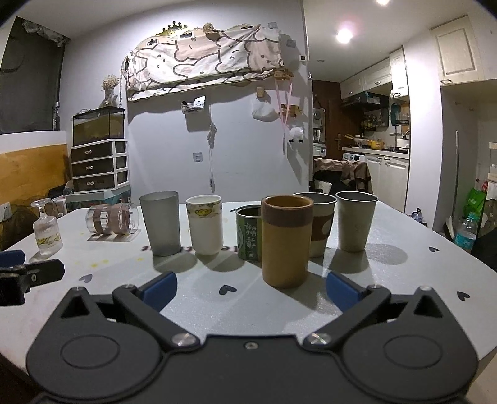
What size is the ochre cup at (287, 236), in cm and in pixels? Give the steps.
Actual size ≈ 13.4 cm
Edges: (287, 195), (287, 288)
Size in the image = 288 - 195 = 93 px
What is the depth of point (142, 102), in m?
1.167
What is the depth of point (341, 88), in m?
2.972
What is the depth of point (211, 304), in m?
0.283
